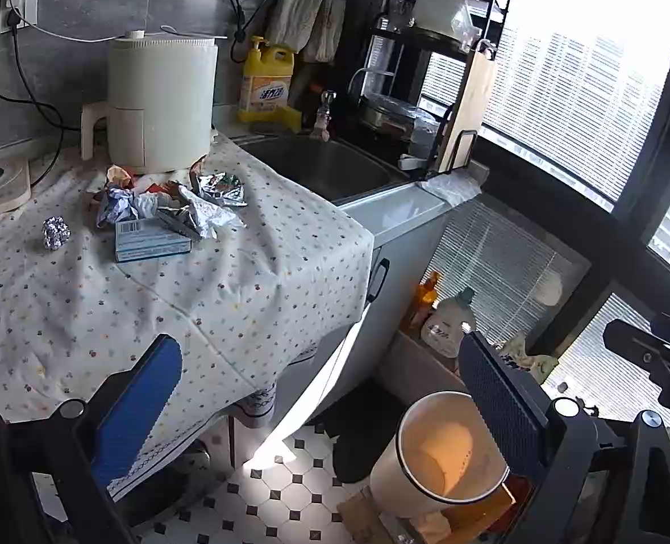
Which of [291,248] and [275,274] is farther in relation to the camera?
[291,248]

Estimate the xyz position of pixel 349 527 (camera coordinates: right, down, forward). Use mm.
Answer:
(60, 856, 933)

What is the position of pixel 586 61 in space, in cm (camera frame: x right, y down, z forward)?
(66.8, -52.1, 60.5)

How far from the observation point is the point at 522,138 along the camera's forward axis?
82.4 cm

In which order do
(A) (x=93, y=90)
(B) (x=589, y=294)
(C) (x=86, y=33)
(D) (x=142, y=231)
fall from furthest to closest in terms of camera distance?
1. (B) (x=589, y=294)
2. (A) (x=93, y=90)
3. (C) (x=86, y=33)
4. (D) (x=142, y=231)

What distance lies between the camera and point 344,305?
603 mm

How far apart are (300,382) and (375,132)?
0.655 m

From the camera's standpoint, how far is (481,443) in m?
0.635

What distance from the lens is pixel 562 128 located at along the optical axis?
2.407ft

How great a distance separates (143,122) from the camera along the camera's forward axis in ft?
1.598

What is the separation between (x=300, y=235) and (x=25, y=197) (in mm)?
480

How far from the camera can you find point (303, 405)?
3.143 feet

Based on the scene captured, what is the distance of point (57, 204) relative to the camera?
0.440m

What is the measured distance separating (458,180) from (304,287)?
1.919 ft

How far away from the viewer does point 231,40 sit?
0.703 meters

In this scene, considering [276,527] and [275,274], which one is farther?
[276,527]

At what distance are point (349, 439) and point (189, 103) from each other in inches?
46.95

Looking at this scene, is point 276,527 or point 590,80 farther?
point 276,527

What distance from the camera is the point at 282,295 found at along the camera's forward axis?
0.457 metres

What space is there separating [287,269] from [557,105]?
2.723 ft

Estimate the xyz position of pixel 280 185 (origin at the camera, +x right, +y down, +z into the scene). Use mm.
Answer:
(-97, -154, 604)

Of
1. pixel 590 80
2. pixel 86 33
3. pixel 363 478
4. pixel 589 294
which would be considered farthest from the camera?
pixel 363 478

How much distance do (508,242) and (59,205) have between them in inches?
42.99
